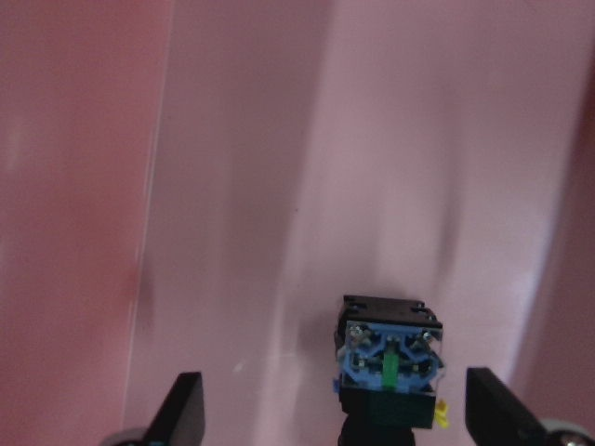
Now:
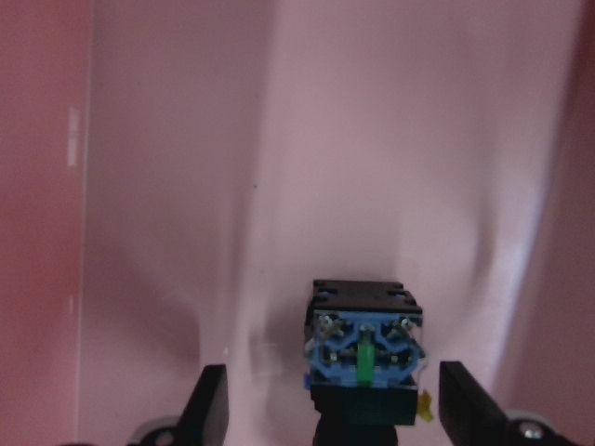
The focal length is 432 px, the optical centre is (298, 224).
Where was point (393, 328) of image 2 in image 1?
[416, 340]
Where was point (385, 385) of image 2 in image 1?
[407, 390]
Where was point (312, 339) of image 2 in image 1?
[344, 346]
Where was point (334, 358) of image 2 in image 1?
[362, 364]
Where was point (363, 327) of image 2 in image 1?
[389, 338]
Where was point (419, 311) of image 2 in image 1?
[440, 326]
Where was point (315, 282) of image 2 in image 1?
[345, 297]
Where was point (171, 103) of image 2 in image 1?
[228, 136]
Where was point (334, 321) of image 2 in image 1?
[363, 332]
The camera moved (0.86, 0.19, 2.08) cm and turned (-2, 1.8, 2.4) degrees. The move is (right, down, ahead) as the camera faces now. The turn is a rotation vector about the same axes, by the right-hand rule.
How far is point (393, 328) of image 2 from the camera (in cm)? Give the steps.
In image 1: (416, 340)
Lens distortion: small
Without the rotation = (416, 340) rotated by (2, -1.8, -2.4) degrees = (405, 318)
Disparity in x = 405 - 393 = 12 px
Pixels from centre = 405 - 298 = 107 px
Depth = (focal length × move right - pixels from centre × move ahead) / disparity = (432 × 0.86 - 107 × 2.08) / 12 = (371.52 - 222.56) / 12 = 148.96 / 12 = 12.4 cm
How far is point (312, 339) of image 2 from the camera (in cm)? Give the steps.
In image 1: (344, 346)
Lens distortion: small
Without the rotation = (344, 346) rotated by (2, -1.8, -2.4) degrees = (335, 328)
Disparity in x = 335 - 312 = 23 px
Pixels from centre = 335 - 298 = 37 px
Depth = (focal length × move right - pixels from centre × move ahead) / disparity = (432 × 0.86 - 37 × 2.08) / 23 = (371.52 - 76.96) / 23 = 294.56 / 23 = 12.8 cm
